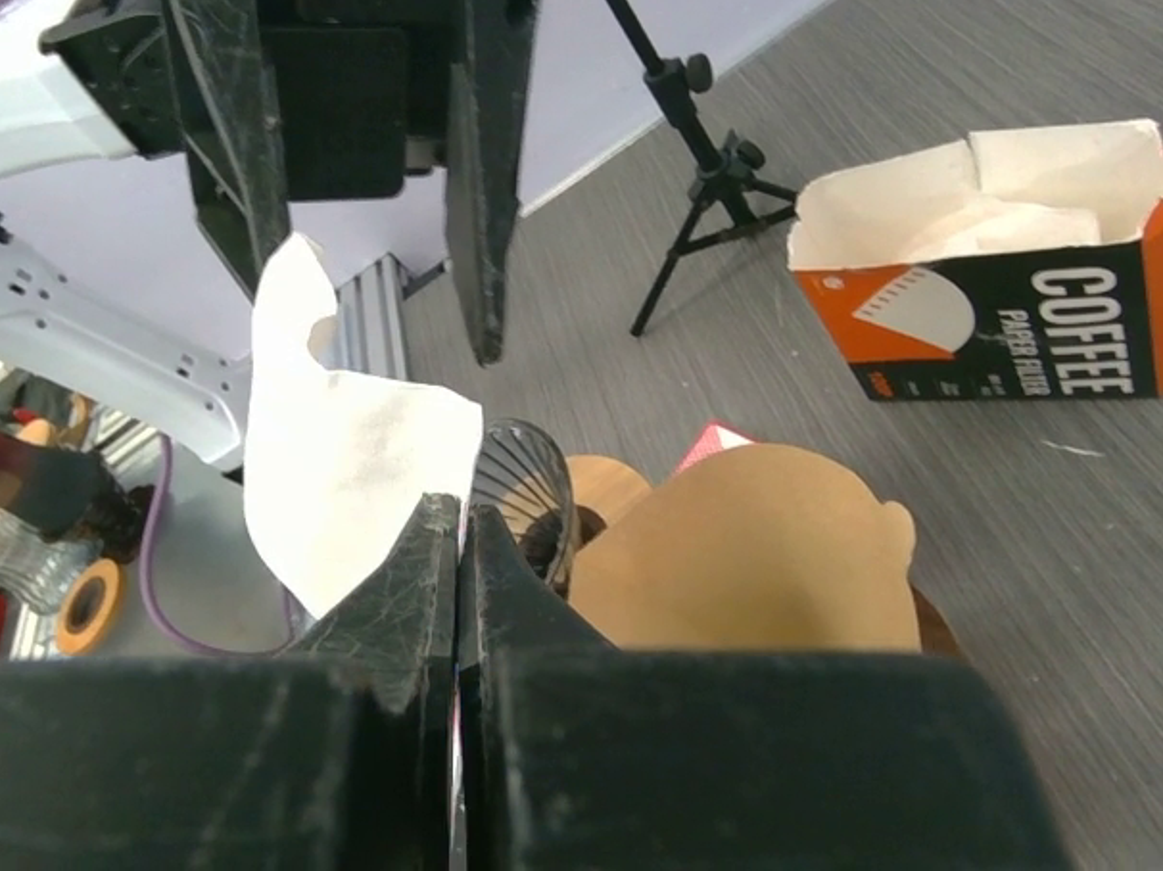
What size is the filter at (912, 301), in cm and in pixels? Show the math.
Actual size ≈ 4.6 cm
Endpoints: (879, 290), (973, 323)
Apparent size = sqrt((973 - 879)^2 + (323 - 290)^2) = 100 px
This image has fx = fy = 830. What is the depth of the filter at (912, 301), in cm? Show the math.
Distance = focal length * actual size / apparent size = 830 * 4.6 / 100 = 38.2 cm
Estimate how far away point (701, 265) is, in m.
0.60
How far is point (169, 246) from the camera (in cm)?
81.8
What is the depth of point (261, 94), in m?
0.18
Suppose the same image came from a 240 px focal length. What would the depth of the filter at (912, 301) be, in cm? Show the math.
Distance = focal length * actual size / apparent size = 240 * 4.6 / 100 = 11.0 cm
